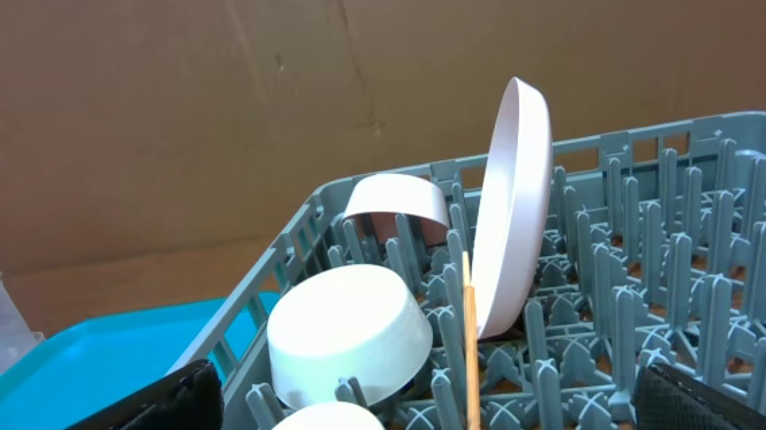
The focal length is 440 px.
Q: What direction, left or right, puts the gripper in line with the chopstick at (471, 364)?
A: right
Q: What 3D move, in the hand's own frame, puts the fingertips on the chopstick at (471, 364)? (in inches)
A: 1.0 inches to the right, 4.6 inches down, 5.4 inches forward
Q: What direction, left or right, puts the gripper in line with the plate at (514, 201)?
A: right
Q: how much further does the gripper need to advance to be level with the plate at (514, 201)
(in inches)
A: around 5.5 inches
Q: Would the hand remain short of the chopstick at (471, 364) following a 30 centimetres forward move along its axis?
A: no
